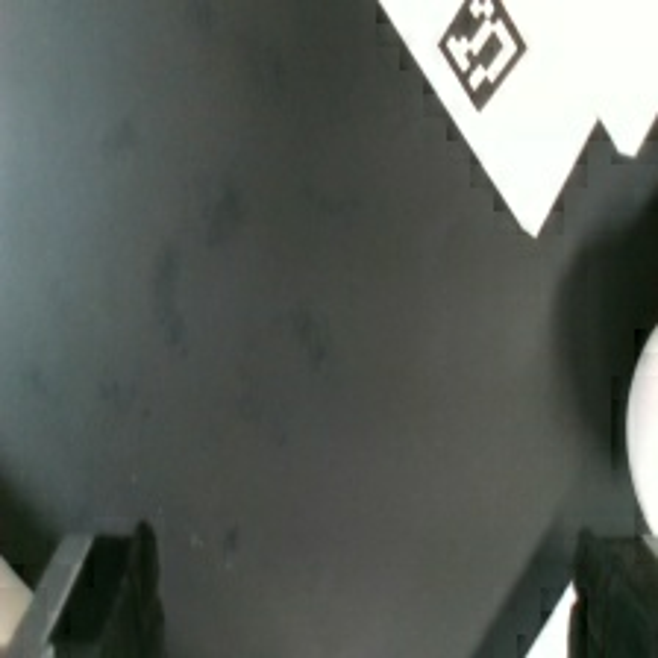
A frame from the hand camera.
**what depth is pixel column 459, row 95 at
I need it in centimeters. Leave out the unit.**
16.7

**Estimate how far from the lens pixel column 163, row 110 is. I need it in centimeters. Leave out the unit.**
16.6

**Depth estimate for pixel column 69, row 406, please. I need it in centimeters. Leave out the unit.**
18.3

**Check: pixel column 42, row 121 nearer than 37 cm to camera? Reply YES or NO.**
YES

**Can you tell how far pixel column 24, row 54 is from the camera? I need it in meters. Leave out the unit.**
0.162

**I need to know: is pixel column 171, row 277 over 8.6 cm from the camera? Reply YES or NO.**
YES

